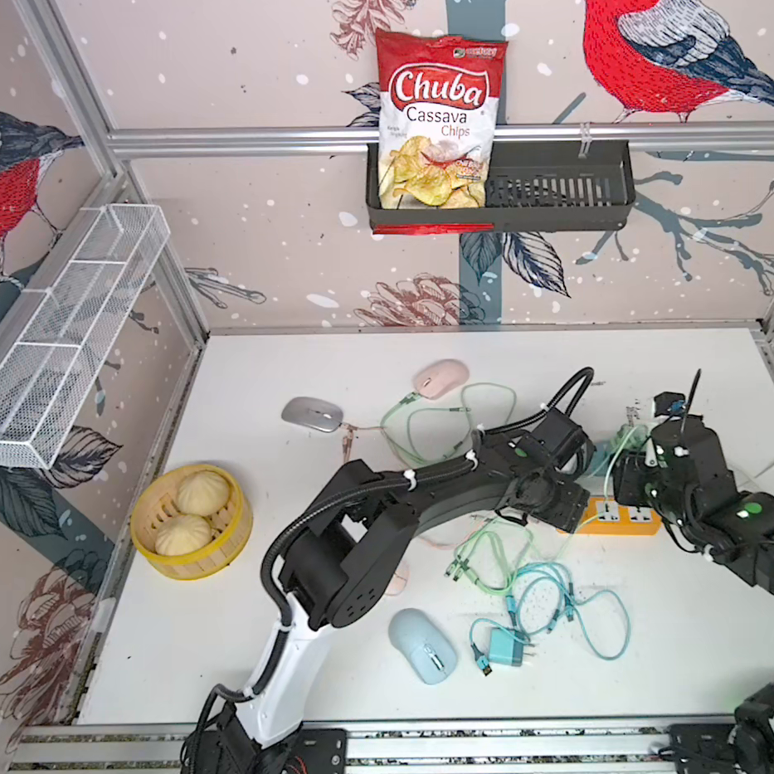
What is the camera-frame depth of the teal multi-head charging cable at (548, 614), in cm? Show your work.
Actual size: about 22.8 cm
Opposite edges: (469, 625), (626, 604)
Size in the image = sqrt((626 - 469)^2 + (625 - 604)^2) = 158 px
Focal length: about 600 px
Distance = focal length * actual size / size in the image = 600 * 22.8 / 158 = 86.6 cm
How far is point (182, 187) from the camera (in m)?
1.05
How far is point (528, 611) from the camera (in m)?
0.87
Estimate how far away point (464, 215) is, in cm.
90.8
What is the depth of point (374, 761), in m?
0.76
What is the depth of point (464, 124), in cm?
86.6
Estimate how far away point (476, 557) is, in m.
0.92
